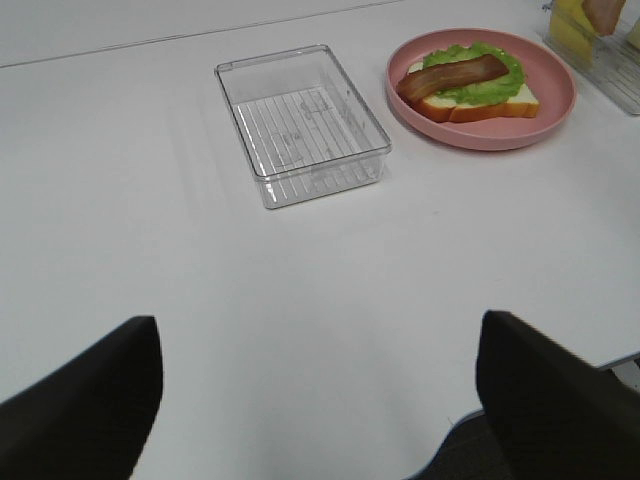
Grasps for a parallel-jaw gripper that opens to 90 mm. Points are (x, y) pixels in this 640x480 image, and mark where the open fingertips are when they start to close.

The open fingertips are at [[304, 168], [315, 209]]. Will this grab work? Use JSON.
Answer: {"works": true}

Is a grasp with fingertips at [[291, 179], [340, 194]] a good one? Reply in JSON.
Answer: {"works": false, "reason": "off_balance"}

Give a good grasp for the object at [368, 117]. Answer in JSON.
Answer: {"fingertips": [[328, 109], [357, 84]]}

